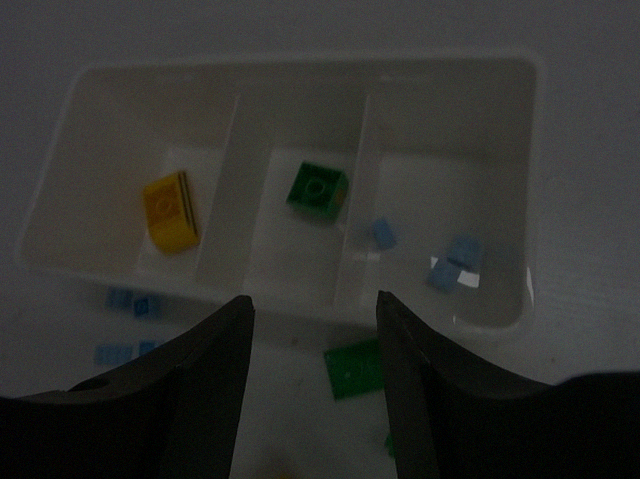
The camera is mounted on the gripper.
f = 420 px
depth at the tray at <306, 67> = 23.9 cm
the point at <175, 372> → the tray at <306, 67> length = 20.1 cm
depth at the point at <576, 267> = 25.3 cm
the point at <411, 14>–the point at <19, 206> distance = 38.5 cm
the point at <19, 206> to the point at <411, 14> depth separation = 5.8 cm
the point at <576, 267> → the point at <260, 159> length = 22.2 cm
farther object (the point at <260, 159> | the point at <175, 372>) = the point at <260, 159>
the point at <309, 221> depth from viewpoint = 30.4 cm
